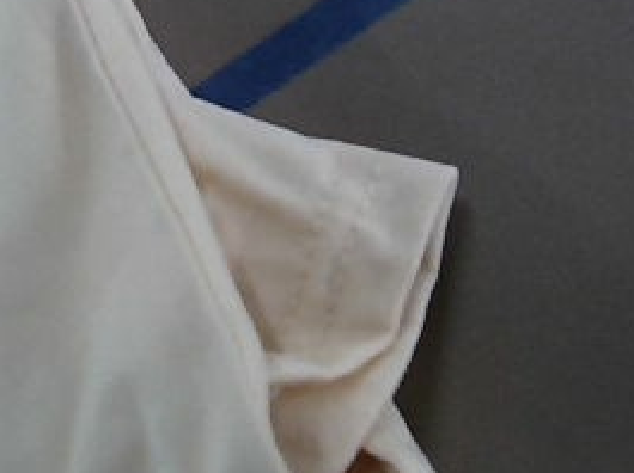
Question: Depth estimate for the surface at <391, 17>, please.
Answer: 7.9 inches

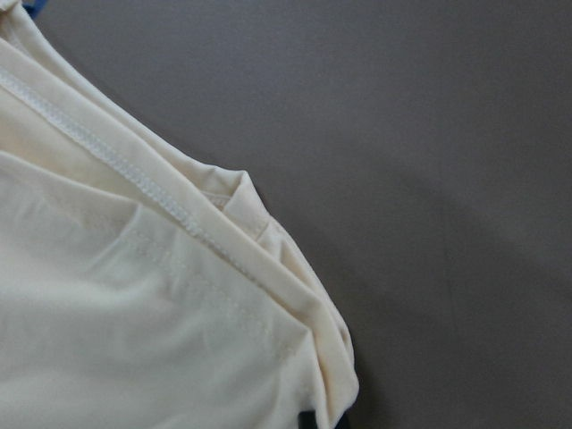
Question: Depth estimate for the surface at <215, 340>, please.
Answer: 6.8 inches

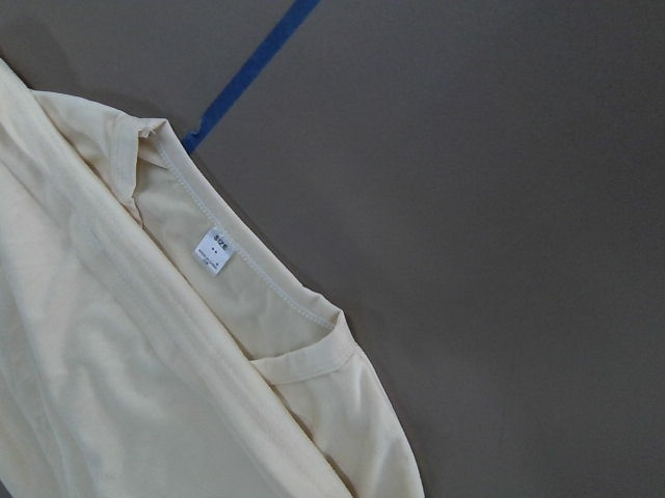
Question: Depth estimate for the surface at <161, 425>, please.
Answer: 12.4 inches

